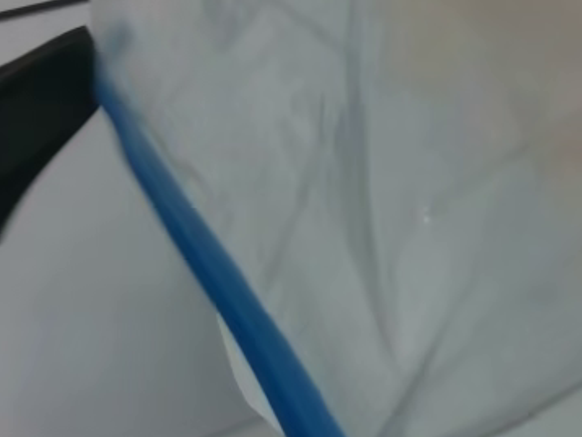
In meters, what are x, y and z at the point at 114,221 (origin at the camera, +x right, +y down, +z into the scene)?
(-0.128, 0.003, 0.716)

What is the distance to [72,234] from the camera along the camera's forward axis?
0.711 m

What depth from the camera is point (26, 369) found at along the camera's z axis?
72.7 cm

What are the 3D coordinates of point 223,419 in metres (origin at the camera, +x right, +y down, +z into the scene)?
(-0.055, 0.163, 0.784)

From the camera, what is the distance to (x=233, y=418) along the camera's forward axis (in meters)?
0.785

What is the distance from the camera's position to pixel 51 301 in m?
0.719

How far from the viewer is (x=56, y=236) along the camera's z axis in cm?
70.8

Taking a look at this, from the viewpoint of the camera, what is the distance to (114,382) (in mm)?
749

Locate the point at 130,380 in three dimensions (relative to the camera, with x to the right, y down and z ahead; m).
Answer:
(-0.124, 0.125, 0.753)

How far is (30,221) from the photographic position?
700mm

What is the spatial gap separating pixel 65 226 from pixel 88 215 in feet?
0.059

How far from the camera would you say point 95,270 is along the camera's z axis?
2.369 feet

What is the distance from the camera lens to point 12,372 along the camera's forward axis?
2.380 feet
